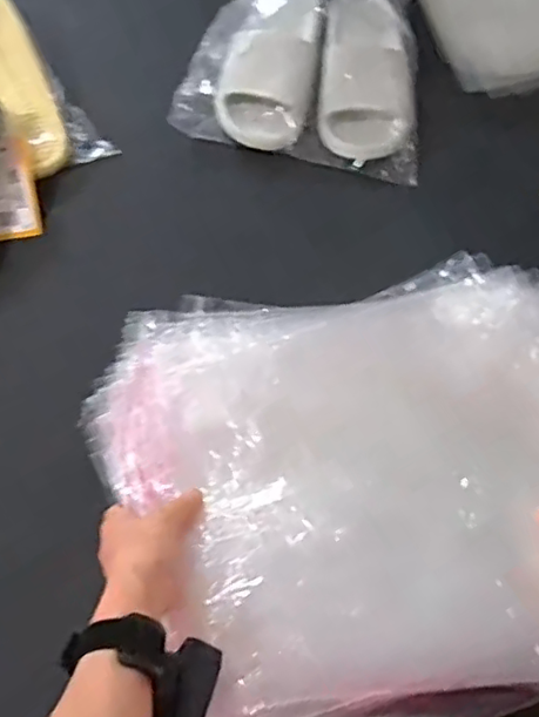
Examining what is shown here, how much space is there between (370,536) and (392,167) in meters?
0.424

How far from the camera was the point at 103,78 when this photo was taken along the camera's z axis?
0.870m

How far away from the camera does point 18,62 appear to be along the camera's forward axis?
741 mm

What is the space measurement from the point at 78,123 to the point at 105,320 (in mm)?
226

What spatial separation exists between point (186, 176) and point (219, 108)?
0.305ft

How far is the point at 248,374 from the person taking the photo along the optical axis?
578 millimetres

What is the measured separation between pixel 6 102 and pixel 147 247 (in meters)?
0.211

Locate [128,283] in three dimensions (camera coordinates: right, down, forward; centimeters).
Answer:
(-15.5, -8.4, 74.5)

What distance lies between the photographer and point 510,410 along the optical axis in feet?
1.892

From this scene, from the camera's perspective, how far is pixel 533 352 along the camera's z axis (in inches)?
22.84

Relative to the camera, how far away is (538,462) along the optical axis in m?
0.569

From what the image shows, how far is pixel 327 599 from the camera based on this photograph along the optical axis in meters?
0.527

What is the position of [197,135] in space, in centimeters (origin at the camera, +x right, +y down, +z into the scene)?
(-8.2, -25.7, 76.2)

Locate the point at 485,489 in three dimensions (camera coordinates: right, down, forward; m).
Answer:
(0.186, 0.112, 0.567)

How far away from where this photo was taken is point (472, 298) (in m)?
0.599

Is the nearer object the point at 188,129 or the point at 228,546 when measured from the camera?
the point at 228,546

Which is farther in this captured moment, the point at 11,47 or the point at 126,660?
the point at 11,47

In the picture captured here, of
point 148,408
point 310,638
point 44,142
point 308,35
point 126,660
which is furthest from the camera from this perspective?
point 308,35

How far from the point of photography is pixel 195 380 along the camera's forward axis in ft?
1.880

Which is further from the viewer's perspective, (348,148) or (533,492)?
(348,148)

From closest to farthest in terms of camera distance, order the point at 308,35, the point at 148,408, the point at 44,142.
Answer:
1. the point at 148,408
2. the point at 44,142
3. the point at 308,35

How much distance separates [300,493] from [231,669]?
14.0cm

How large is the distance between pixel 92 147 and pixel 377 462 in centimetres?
47.3
